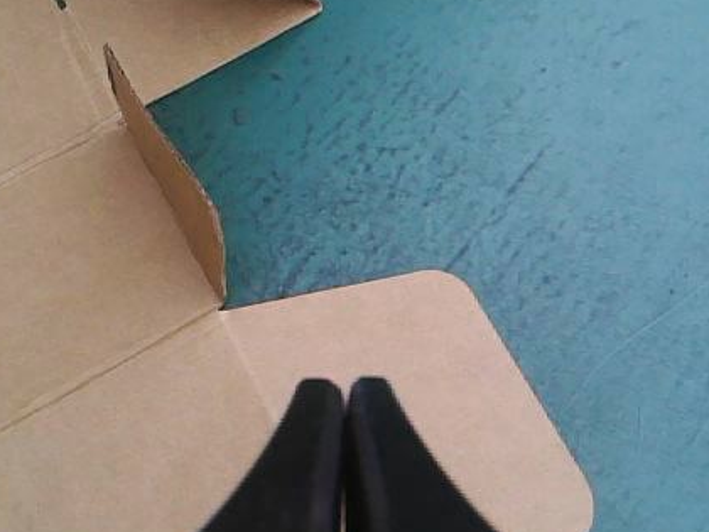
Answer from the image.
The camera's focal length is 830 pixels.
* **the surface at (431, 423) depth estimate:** 35.1 cm
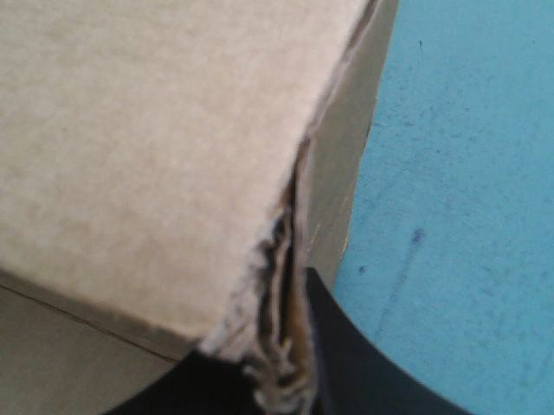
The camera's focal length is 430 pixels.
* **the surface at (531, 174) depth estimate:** 25.8 cm
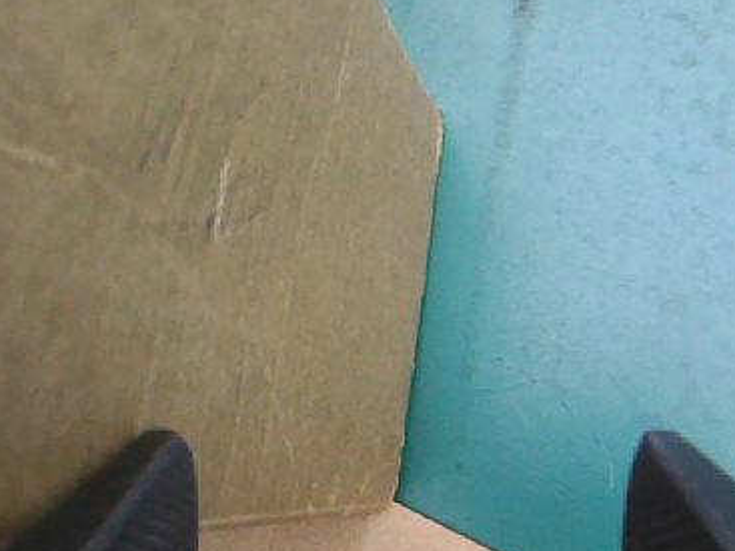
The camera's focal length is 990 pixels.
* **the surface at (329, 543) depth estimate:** 24.9 cm
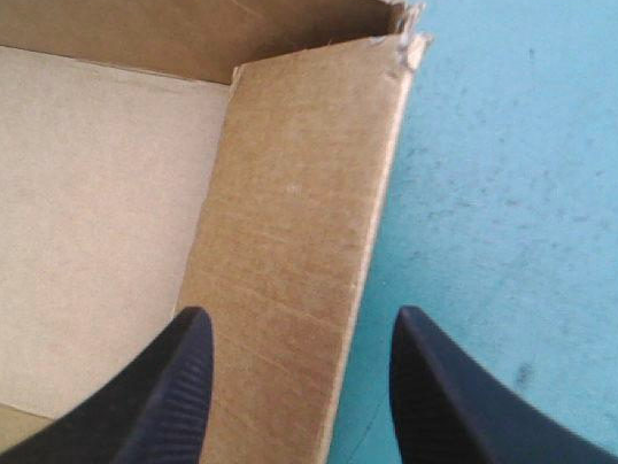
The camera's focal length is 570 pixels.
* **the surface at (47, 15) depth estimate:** 23.7 cm
